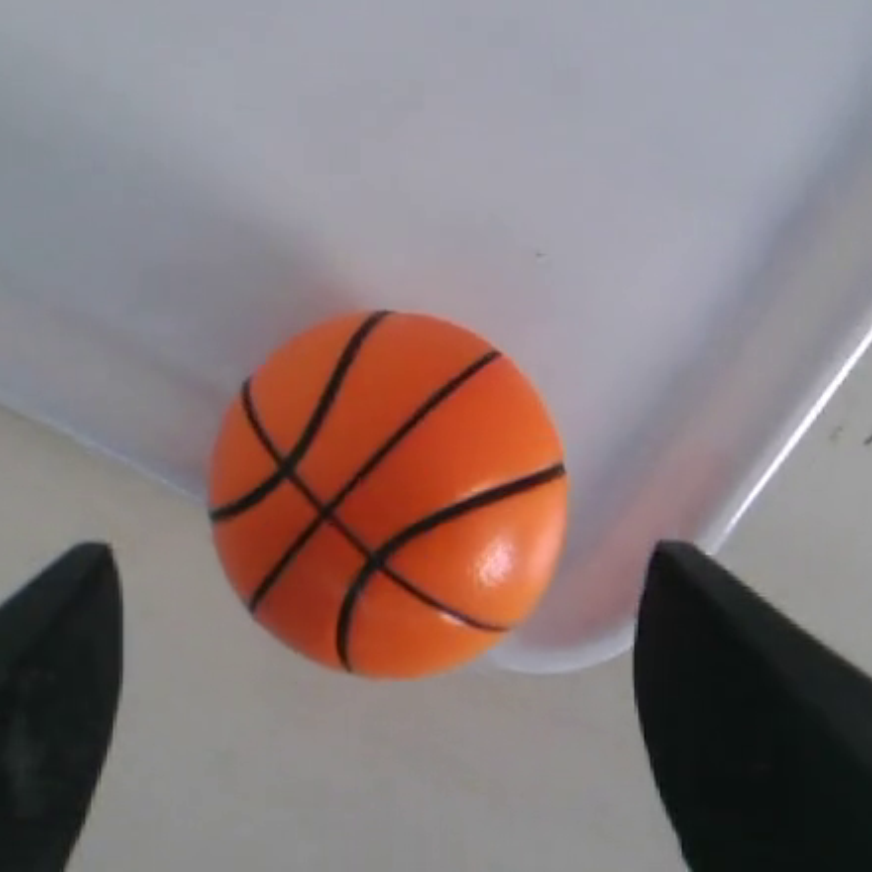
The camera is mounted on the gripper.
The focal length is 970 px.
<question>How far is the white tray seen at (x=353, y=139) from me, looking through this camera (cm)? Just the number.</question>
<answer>18.4</answer>
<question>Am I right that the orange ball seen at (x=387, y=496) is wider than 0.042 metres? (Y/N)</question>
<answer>Y</answer>
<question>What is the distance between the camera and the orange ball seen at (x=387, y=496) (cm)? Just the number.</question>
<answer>13.9</answer>
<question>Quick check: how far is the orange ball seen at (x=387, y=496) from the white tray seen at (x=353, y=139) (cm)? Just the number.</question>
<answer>7.6</answer>
